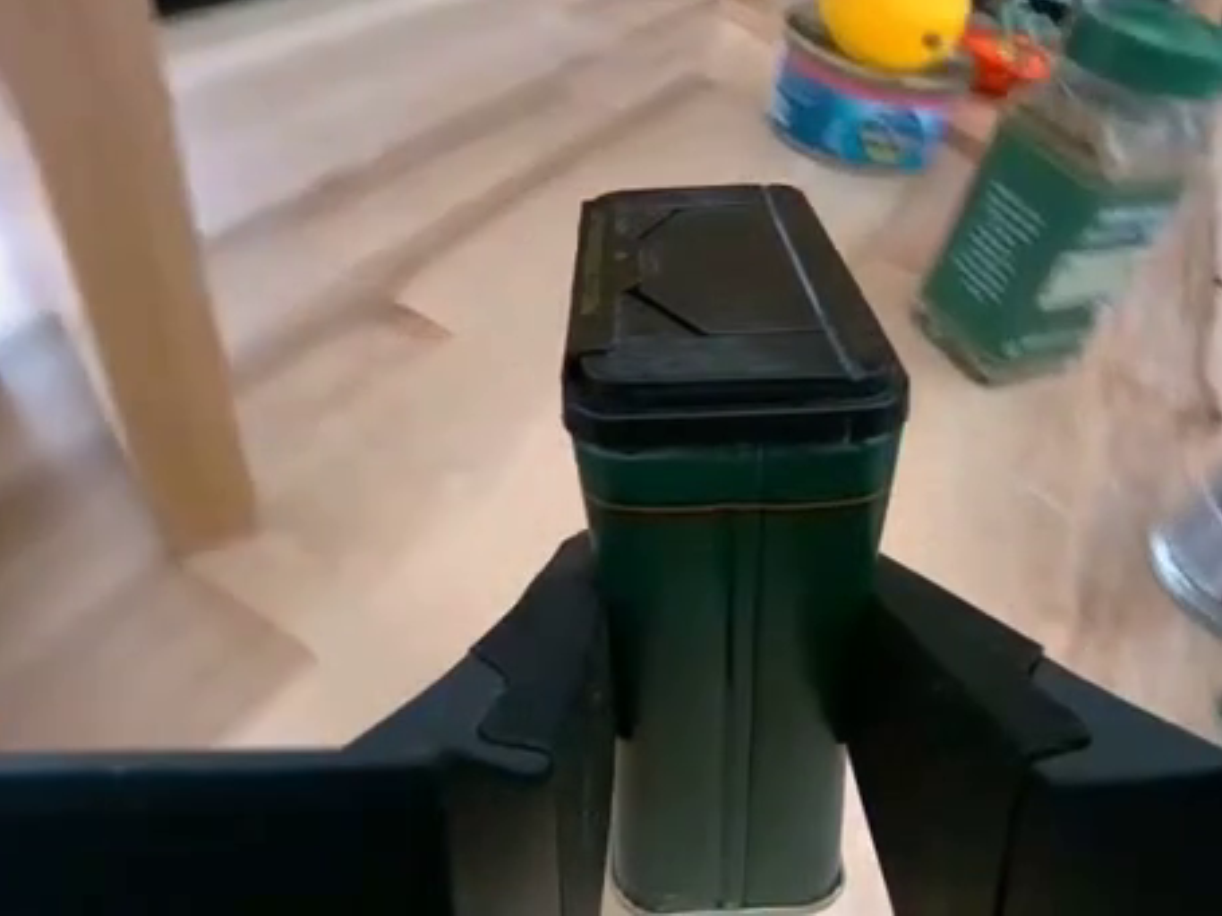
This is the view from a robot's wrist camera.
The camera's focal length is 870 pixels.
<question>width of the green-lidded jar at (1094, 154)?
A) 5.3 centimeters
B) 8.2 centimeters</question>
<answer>A) 5.3 centimeters</answer>
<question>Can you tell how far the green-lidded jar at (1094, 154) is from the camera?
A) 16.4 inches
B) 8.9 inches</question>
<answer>B) 8.9 inches</answer>
